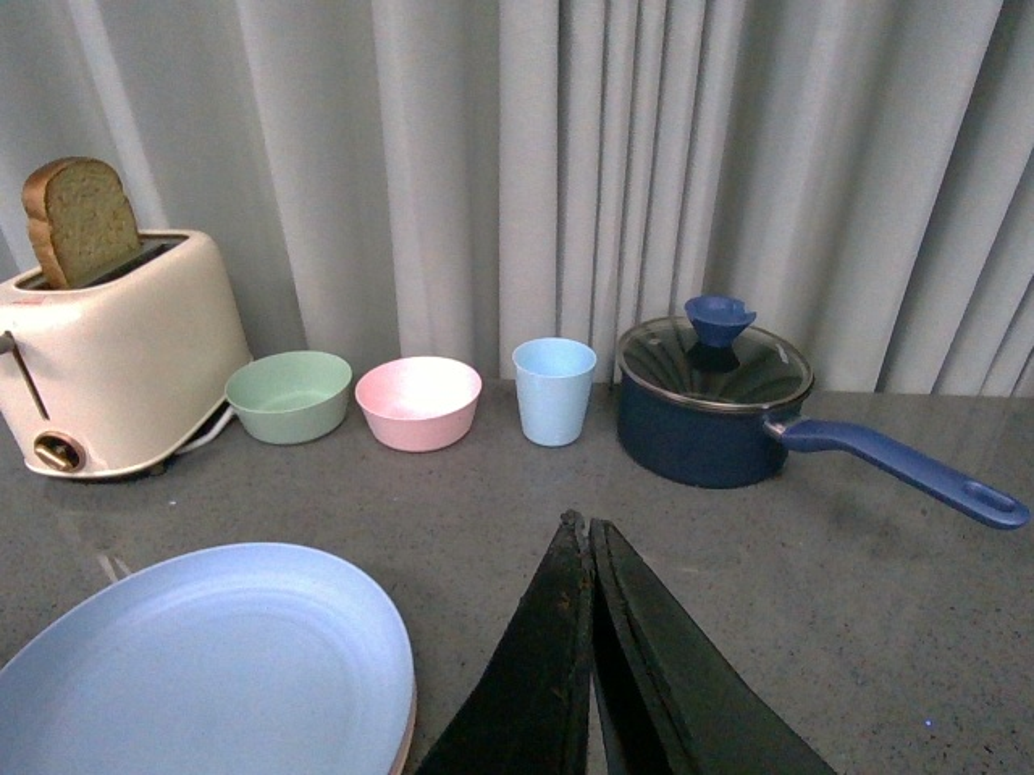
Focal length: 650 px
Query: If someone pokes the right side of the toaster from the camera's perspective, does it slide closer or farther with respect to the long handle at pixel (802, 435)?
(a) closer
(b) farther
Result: (b)
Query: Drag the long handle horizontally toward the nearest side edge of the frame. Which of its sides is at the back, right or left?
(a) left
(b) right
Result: (a)
